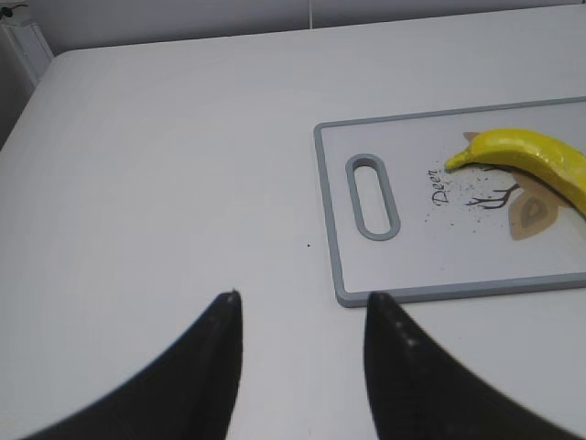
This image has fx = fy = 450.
The remaining forward travel before the fingers are even with the banana located at column 536, row 153 is 312mm.
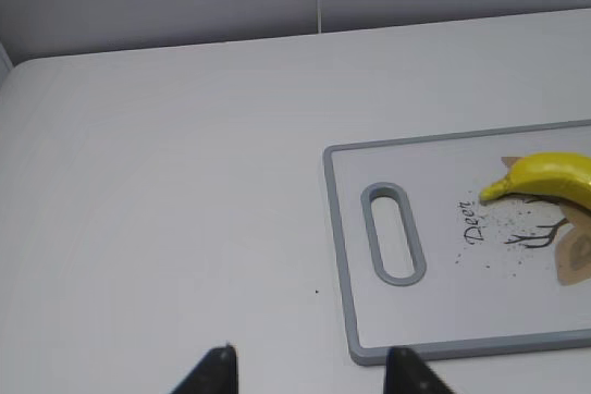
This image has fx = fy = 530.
The remaining forward travel before the fingers are even with the board located at column 488, row 291 is 259mm.
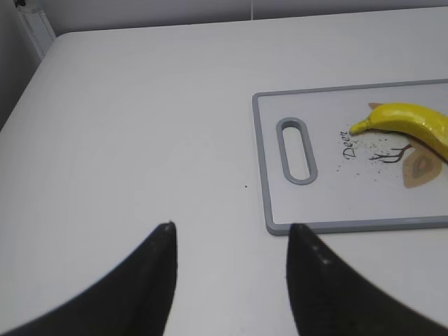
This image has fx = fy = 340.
The remaining forward travel before the fingers are even with the handle located at column 295, row 122 is 357mm.
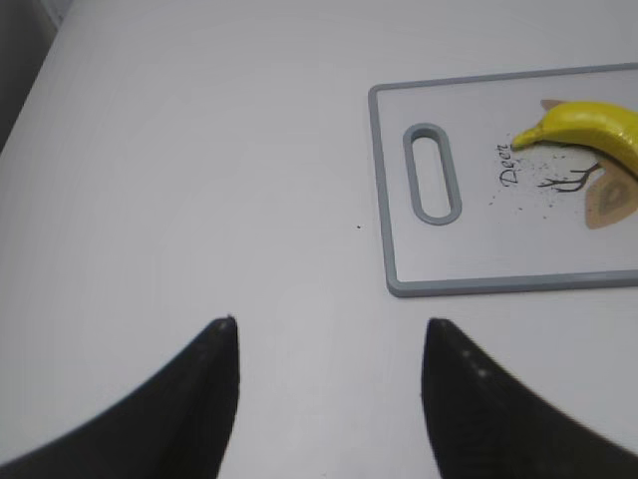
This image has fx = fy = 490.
The remaining forward travel before the fingers are even with the banana located at column 605, row 127 is 308mm.
